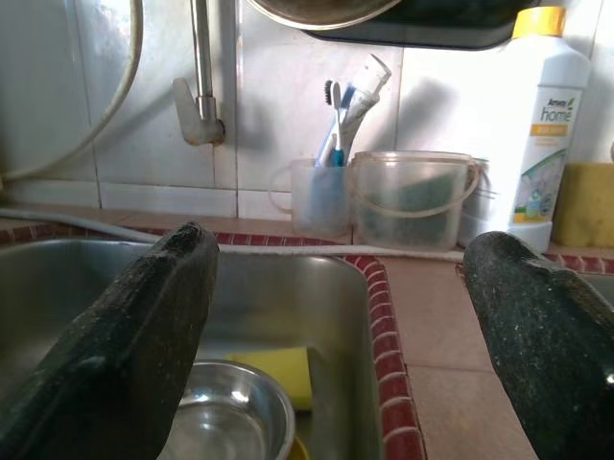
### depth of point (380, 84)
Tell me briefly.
363 millimeters.

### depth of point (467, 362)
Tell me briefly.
223 millimeters.

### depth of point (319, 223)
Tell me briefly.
422 millimeters.

